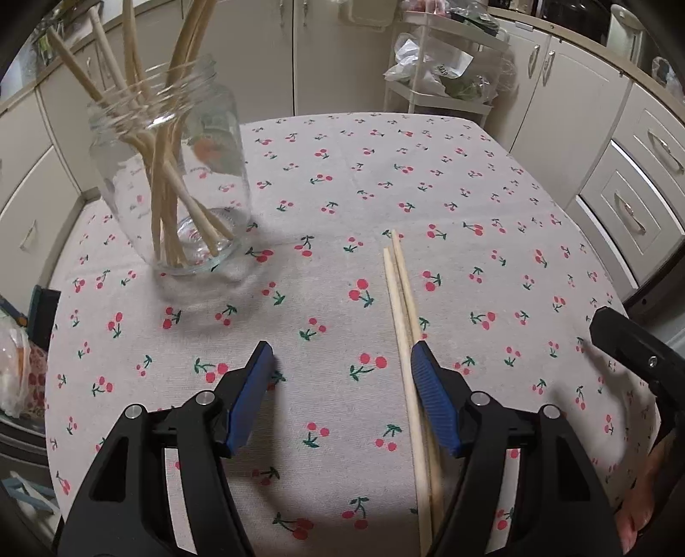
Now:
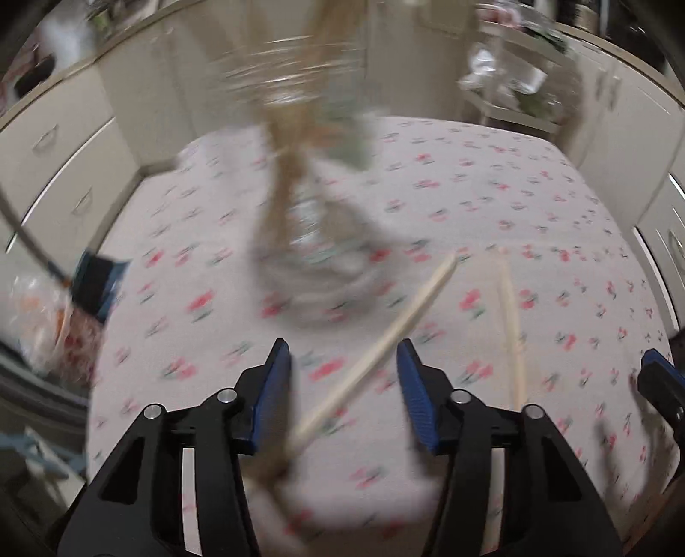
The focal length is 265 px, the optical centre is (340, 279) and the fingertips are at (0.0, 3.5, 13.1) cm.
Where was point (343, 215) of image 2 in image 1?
[231, 222]
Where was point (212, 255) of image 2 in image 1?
[122, 277]
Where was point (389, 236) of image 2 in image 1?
[275, 236]
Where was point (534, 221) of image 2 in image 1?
[442, 200]
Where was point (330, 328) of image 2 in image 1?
[218, 333]
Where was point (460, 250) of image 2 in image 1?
[351, 240]
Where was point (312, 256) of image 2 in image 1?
[202, 266]
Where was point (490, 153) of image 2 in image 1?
[397, 138]
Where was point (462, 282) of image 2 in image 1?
[350, 272]
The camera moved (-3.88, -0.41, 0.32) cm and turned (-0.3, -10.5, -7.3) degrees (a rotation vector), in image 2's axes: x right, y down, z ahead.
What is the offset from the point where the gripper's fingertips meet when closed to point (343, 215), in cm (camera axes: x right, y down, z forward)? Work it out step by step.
In image 1: (231, 222)
Lens distortion: too large to triangulate
Depth ≈ 18.0 cm
Right of the camera = (x - centre x) · depth / focal length = (343 - 340) · 18.0 / 265 = 0.2 cm
Down from the camera = (y - centre y) · depth / focal length = (215 - 279) · 18.0 / 265 = -4.3 cm
Offset = (right, down, depth) - fingertips = (0.2, -4.3, 18.0) - (0.0, 3.5, 13.1) = (0.2, -7.8, 4.9) cm
Would the fingertips close on that exact spot? no
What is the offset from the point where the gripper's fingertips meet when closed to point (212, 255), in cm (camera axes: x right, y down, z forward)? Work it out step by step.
In image 1: (122, 277)
Lens distortion: too large to triangulate
Depth ≈ 16.1 cm
Right of the camera ≈ -8.5 cm
Down from the camera ≈ -1.6 cm
Offset = (right, down, depth) - fingertips = (-8.5, -1.6, 16.1) - (0.0, 3.5, 13.1) = (-8.5, -5.1, 3.0) cm
Would the fingertips close on that exact spot? no
